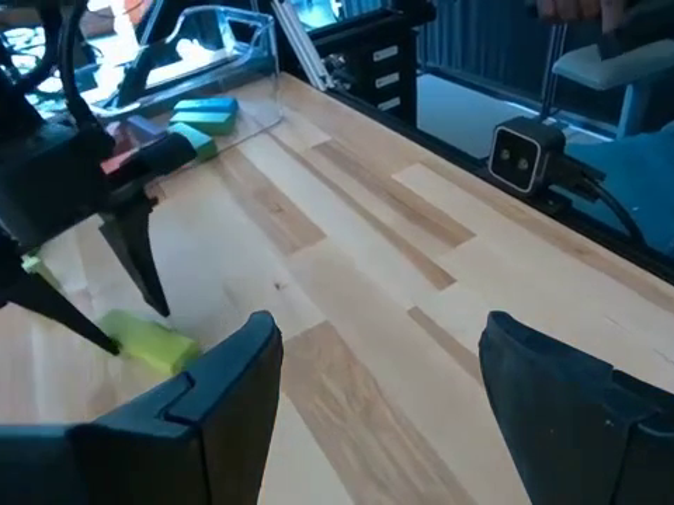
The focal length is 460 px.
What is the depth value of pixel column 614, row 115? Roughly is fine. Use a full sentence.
Pixel column 614, row 115 is at a depth of 189cm.
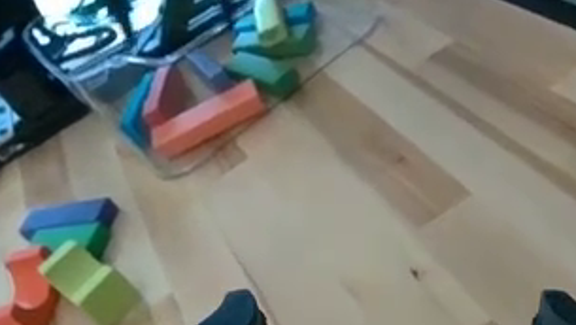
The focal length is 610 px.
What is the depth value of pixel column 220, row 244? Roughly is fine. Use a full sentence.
Pixel column 220, row 244 is at a depth of 39cm.
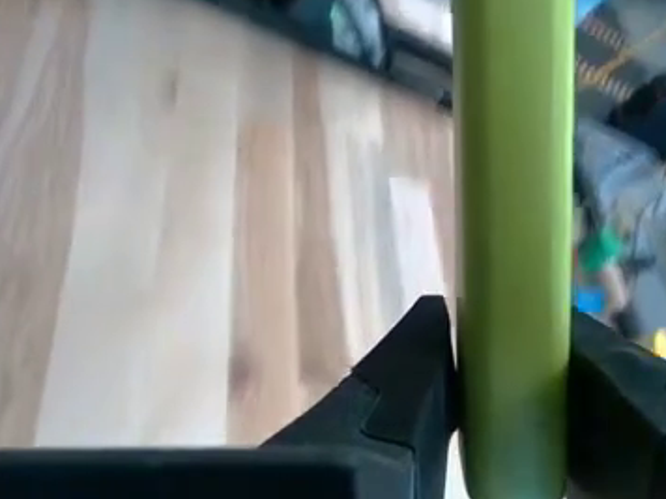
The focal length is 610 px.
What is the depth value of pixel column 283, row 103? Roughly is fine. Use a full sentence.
Pixel column 283, row 103 is at a depth of 48cm.
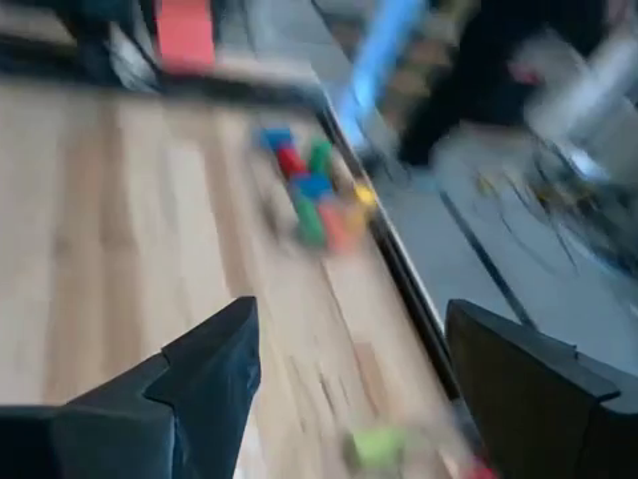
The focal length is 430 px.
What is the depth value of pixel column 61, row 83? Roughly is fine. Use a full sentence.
Pixel column 61, row 83 is at a depth of 60cm.
